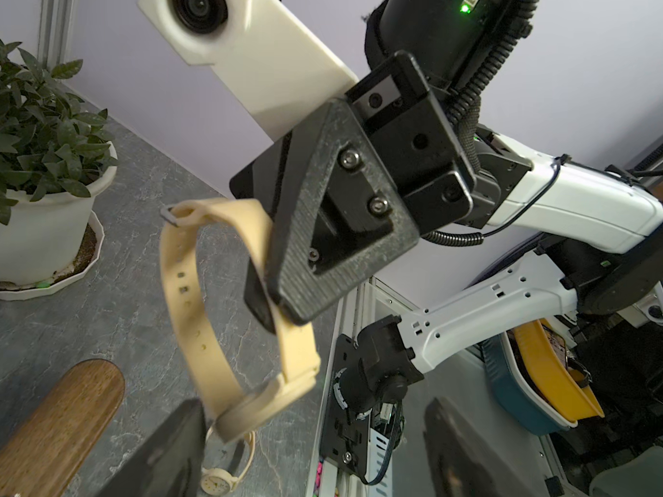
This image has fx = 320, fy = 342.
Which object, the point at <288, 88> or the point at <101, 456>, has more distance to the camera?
The point at <101, 456>.
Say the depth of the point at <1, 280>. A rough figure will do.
12 inches.
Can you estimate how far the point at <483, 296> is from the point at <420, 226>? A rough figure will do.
12 inches.
